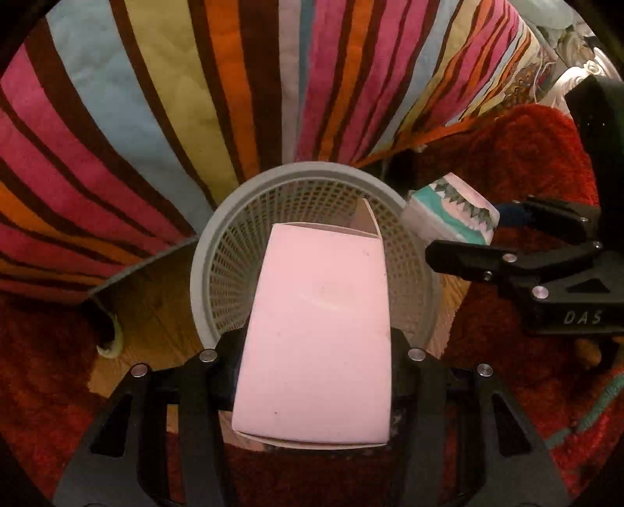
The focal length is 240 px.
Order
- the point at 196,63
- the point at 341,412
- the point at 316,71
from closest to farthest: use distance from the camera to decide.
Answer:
the point at 341,412, the point at 196,63, the point at 316,71

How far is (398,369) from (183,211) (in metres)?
0.21

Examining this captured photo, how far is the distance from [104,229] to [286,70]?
0.603ft

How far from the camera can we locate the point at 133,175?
0.12 meters

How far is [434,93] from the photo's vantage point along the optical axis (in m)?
0.23

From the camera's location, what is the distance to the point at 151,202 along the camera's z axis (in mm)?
160

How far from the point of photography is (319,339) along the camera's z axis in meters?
0.08

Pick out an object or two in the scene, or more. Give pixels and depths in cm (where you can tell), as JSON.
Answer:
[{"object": "pink cardboard box", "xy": [319, 332], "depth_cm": 7.7}, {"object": "grey mesh waste basket", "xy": [230, 218]}, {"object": "bed leg", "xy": [110, 335]}, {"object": "pack", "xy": [449, 211], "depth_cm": 11.3}]

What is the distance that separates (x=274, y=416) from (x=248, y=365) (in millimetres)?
19

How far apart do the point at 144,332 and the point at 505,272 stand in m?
0.46

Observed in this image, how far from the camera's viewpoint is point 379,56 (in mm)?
141

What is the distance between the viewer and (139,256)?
0.22 meters

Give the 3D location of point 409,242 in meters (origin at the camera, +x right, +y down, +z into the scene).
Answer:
(0.109, -0.013, 0.252)

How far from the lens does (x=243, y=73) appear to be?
110mm

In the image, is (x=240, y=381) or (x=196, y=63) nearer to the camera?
(x=240, y=381)

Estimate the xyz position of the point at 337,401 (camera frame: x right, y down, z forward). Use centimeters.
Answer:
(0.8, 4.5, 6.4)

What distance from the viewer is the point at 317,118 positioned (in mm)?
188

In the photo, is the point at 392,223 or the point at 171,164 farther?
the point at 392,223
